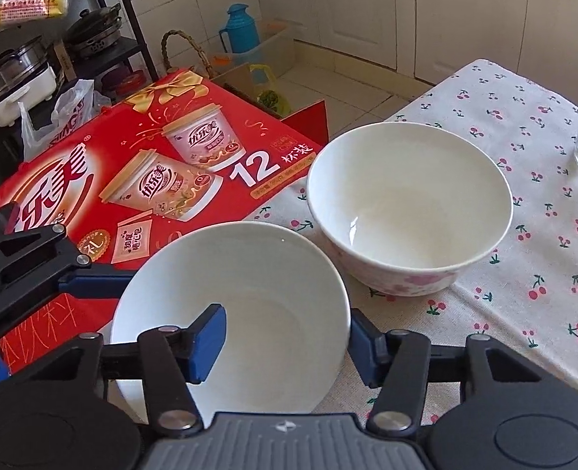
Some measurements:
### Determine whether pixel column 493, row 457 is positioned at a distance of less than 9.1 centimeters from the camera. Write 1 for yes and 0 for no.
1

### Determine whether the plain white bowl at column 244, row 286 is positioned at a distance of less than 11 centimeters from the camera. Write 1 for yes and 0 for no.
0

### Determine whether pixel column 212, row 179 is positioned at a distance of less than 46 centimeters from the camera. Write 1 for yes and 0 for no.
1

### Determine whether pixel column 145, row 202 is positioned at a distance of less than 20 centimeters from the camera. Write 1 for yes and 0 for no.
0

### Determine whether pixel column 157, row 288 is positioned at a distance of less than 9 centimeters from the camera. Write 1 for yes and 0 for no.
0

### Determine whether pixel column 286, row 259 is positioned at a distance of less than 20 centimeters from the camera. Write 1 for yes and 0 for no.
1

